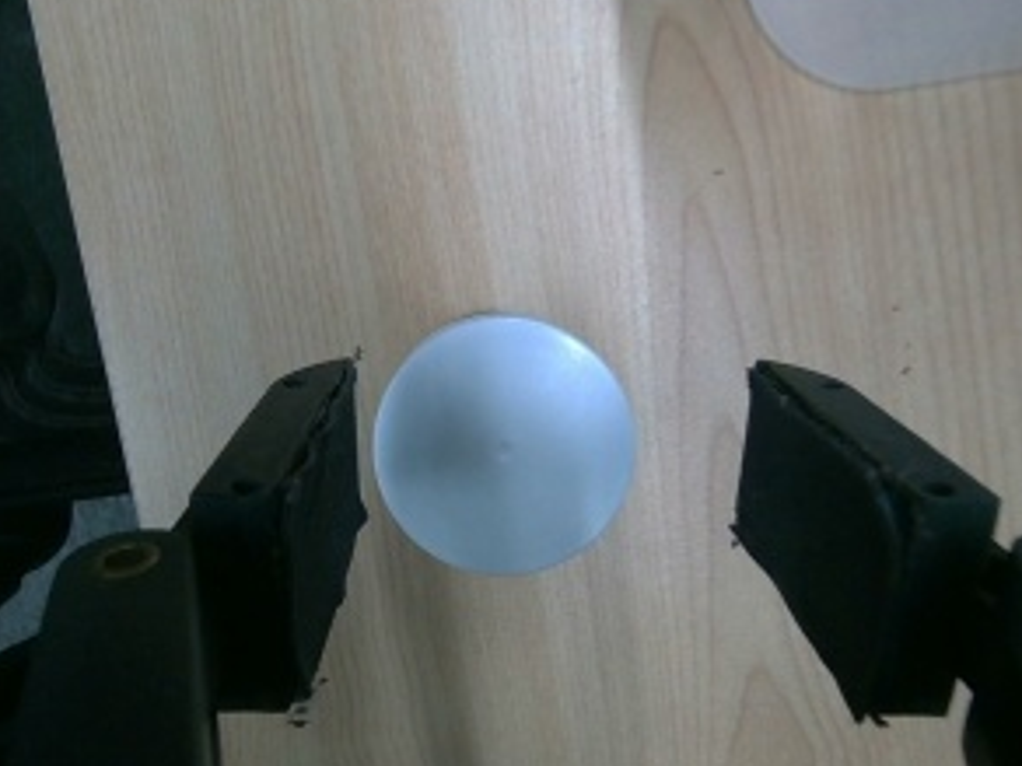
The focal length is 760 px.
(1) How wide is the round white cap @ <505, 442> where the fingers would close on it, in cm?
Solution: 4.0
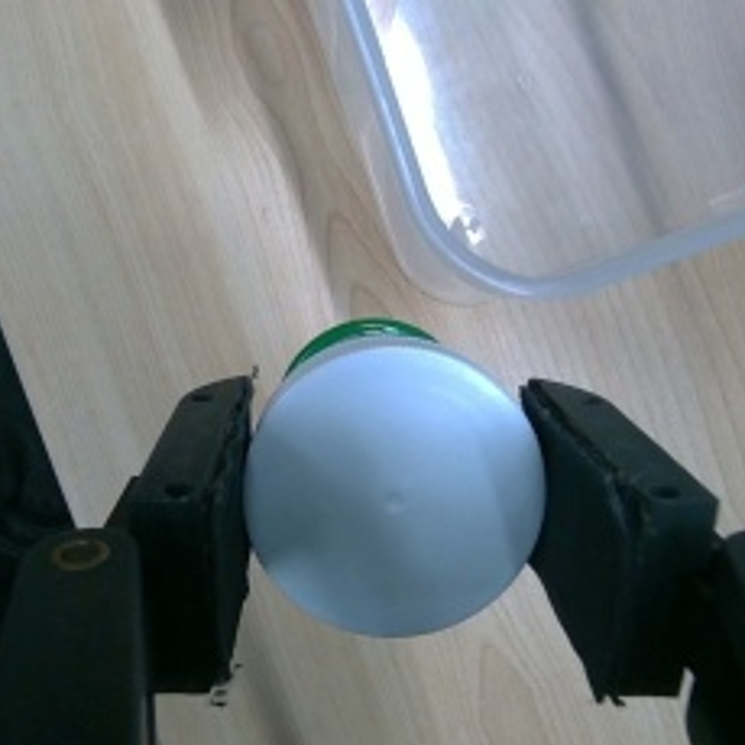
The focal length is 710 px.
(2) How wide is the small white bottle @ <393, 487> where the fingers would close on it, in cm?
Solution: 3.8
